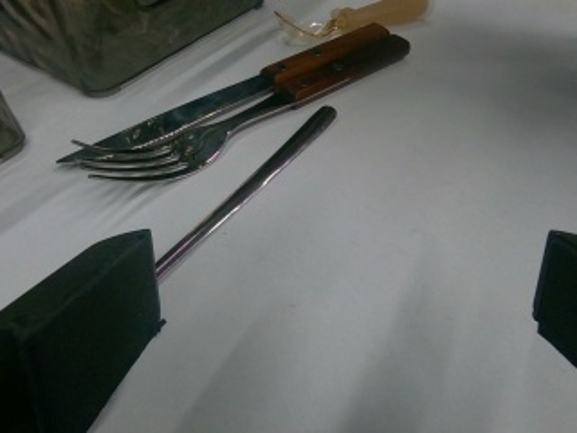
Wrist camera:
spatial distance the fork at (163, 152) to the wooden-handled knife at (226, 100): 1.7 in
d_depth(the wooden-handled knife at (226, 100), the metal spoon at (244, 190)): 1.2 in
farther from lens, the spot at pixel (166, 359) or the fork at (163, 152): The fork at (163, 152)
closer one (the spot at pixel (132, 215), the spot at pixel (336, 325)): The spot at pixel (336, 325)
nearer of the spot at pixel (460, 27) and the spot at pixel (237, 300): The spot at pixel (237, 300)
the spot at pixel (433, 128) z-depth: 7.9 in
